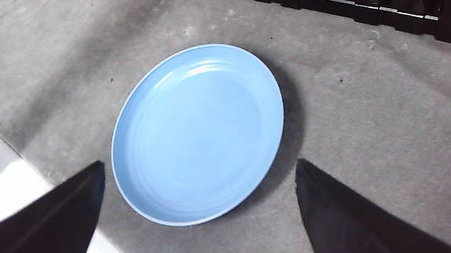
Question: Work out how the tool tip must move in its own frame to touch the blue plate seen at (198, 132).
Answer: Left: 1 mm, down: 119 mm, forward: 243 mm

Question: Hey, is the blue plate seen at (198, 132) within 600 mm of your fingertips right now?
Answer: Yep

